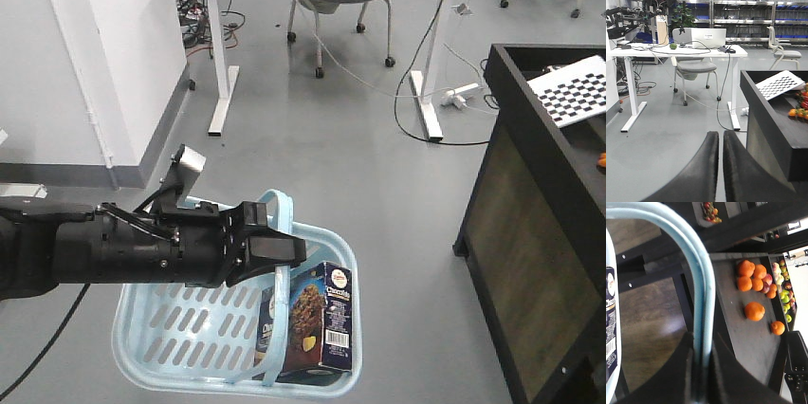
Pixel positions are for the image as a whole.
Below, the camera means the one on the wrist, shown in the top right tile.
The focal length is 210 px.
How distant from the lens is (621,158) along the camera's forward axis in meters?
1.665

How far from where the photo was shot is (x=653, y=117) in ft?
7.542

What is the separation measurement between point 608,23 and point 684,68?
1.029 metres

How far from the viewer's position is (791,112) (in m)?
0.799

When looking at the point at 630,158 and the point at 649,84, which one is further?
the point at 649,84

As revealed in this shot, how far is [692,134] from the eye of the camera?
1.970m

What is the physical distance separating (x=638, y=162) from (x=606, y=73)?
3.370 ft

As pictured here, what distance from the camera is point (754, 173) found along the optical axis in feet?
0.246

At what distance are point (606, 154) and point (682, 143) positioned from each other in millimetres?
585

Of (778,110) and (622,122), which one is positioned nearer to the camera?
(778,110)

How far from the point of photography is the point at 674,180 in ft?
0.232

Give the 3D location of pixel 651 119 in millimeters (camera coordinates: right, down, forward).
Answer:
(-585, 193, 2258)

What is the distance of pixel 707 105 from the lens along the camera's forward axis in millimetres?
2601

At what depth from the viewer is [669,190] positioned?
2.57 inches

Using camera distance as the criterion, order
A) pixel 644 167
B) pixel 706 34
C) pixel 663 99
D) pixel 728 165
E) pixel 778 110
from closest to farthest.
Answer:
pixel 728 165 < pixel 778 110 < pixel 644 167 < pixel 706 34 < pixel 663 99

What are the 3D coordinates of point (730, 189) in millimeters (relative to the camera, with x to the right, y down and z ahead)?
(9, 34, 81)

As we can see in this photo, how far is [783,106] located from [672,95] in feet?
7.135
